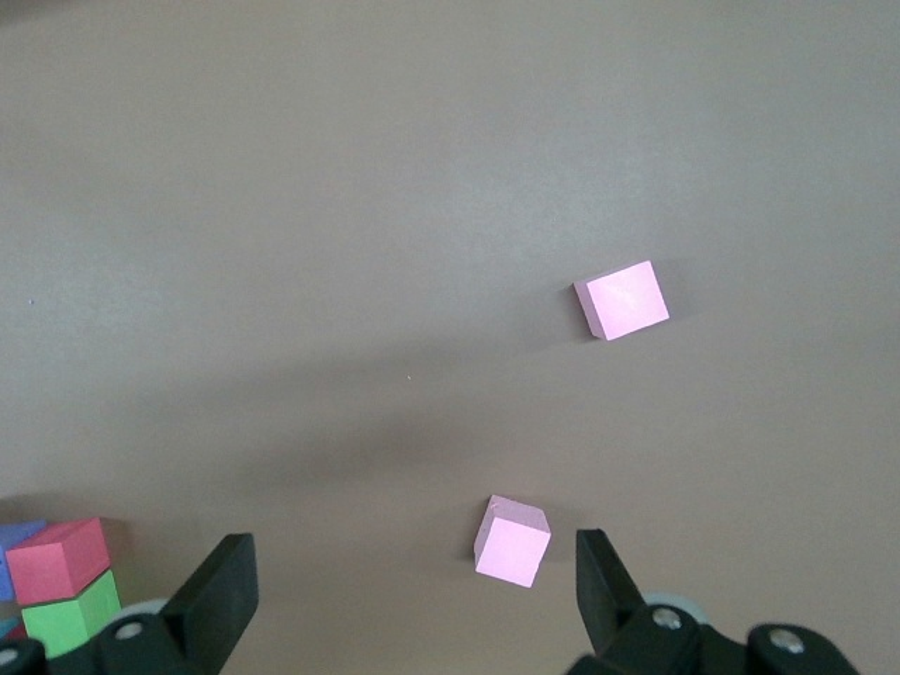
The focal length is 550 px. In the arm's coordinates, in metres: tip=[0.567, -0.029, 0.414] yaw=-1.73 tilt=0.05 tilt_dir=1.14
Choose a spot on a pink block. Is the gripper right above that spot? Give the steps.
Pink block: pixel (513, 535)
Where the gripper would land: (457, 355)
Error right in the image: about 0.056 m
Error up in the image: about -0.172 m
Image right, in the arm's axes = (cos(yaw), sin(yaw)) = (cos(-1.73), sin(-1.73)) = (-0.159, -0.987)
Image up, in the arm's axes = (-sin(yaw), cos(yaw)) = (0.987, -0.159)
Move = error right * image right + error up * image up = 0.056 * (-0.159, -0.987) + (-0.172) * (0.987, -0.159) = (-0.179, -0.028) m
Goal = tip + move = (0.567, -0.029) + (-0.179, -0.028) = (0.388, -0.057) m
Length of the move = sqrt((-0.179)^2 + (-0.028)^2) = 0.181 m
Lined up (within 0.02 m)? 0.181 >= 0.02, so no
